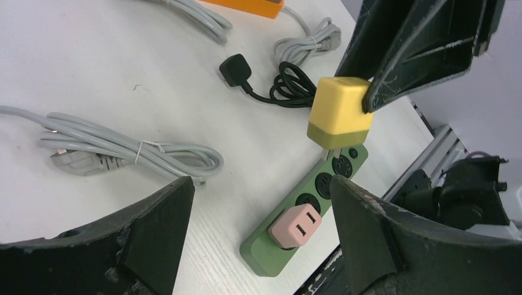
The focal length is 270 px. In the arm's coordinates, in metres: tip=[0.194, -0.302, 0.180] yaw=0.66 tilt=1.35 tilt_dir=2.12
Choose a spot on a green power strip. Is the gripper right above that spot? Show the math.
Green power strip: at (267, 258)
Going straight down, the gripper lands at: (192, 225)
Error right in the image ≈ 0.077 m
Error up in the image ≈ -0.032 m
Image right, in the arm's axes = (cos(yaw), sin(yaw)) = (cos(0.66), sin(0.66)) = (0.790, 0.613)
Image up, in the arm's axes = (-sin(yaw), cos(yaw)) = (-0.613, 0.790)
Move = error right × image right + error up × image up = 0.077 × (0.790, 0.613) + (-0.032) × (-0.613, 0.790) = (0.080, 0.022) m
Target = tip + move = (0.194, -0.302) + (0.080, 0.022) = (0.274, -0.280) m
Length of the move = √(0.080² + 0.022²) = 0.083 m
Lined up (within 0.02 m)? 0.083 ≥ 0.02, so no
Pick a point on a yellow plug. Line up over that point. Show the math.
Yellow plug: at (340, 123)
Going straight down, the gripper lands at: (192, 225)
Error right in the image ≈ 0.048 m
Error up in the image ≈ 0.040 m
Image right, in the arm's axes = (cos(yaw), sin(yaw)) = (cos(0.66), sin(0.66)) = (0.790, 0.613)
Image up, in the arm's axes = (-sin(yaw), cos(yaw)) = (-0.613, 0.790)
Move = error right × image right + error up × image up = 0.048 × (0.790, 0.613) + 0.040 × (-0.613, 0.790) = (0.013, 0.061) m
Target = tip + move = (0.194, -0.302) + (0.013, 0.061) = (0.207, -0.241) m
Length of the move = √(0.013² + 0.061²) = 0.062 m
Lined up before the move (within 0.02 m)? 0.062 ≥ 0.02, so no
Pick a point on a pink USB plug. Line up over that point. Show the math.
Pink USB plug: at (290, 232)
Going straight down, the gripper lands at: (192, 225)
Error right in the image ≈ 0.078 m
Error up in the image ≈ -0.011 m
Image right, in the arm's axes = (cos(yaw), sin(yaw)) = (cos(0.66), sin(0.66)) = (0.790, 0.613)
Image up, in the arm's axes = (-sin(yaw), cos(yaw)) = (-0.613, 0.790)
Move = error right × image right + error up × image up = 0.078 × (0.790, 0.613) + (-0.011) × (-0.613, 0.790) = (0.068, 0.039) m
Target = tip + move = (0.194, -0.302) + (0.068, 0.039) = (0.262, -0.263) m
Length of the move = √(0.068² + 0.039²) = 0.078 m
Lined up before the move (within 0.02 m)? 0.078 ≥ 0.02, so no
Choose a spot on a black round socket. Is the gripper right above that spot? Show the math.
Black round socket: at (323, 178)
Going straight down, the gripper lands at: (192, 225)
Error right in the image ≈ 0.160 m
Error up in the image ≈ 0.068 m
Image right, in the arm's axes = (cos(yaw), sin(yaw)) = (cos(0.66), sin(0.66)) = (0.790, 0.613)
Image up, in the arm's axes = (-sin(yaw), cos(yaw)) = (-0.613, 0.790)
Move = error right × image right + error up × image up = 0.160 × (0.790, 0.613) + 0.068 × (-0.613, 0.790) = (0.085, 0.152) m
Target = tip + move = (0.194, -0.302) + (0.085, 0.152) = (0.279, -0.150) m
Length of the move = √(0.085² + 0.152²) = 0.174 m
Lined up (within 0.02 m)? 0.174 ≥ 0.02, so no
